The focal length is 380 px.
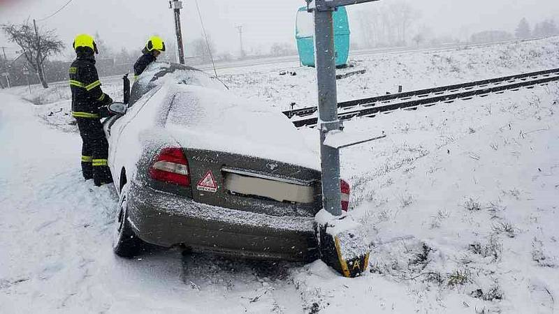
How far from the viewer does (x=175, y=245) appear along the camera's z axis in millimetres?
2521

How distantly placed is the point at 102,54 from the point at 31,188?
182 feet

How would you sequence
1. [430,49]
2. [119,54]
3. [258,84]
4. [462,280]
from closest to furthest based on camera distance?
[462,280] → [258,84] → [430,49] → [119,54]

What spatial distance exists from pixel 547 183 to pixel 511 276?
4.75 ft

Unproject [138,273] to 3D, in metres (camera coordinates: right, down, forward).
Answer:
(-1.06, 0.88, 2.87)

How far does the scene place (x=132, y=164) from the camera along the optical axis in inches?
111

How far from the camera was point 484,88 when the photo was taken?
45.0 ft

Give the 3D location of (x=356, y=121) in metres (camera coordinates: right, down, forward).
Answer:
(2.08, -0.98, 10.39)

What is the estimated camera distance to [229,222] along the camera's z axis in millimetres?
2562

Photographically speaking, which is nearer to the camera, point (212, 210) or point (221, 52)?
point (212, 210)

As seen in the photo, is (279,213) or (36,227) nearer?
(279,213)

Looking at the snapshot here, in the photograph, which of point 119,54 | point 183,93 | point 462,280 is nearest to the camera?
point 462,280

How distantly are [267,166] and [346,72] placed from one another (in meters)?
17.4

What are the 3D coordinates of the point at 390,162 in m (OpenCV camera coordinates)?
(1.83, 0.09, 6.32)

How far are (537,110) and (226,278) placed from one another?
694 centimetres

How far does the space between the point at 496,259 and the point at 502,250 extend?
13 cm

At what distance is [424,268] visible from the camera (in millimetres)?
2809

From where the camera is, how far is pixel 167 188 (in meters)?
2.52

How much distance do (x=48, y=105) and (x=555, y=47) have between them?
103ft

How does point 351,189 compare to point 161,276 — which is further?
point 351,189

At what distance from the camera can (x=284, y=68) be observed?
23625 millimetres

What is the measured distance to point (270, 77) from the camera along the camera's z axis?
19281mm

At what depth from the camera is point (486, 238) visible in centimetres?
298
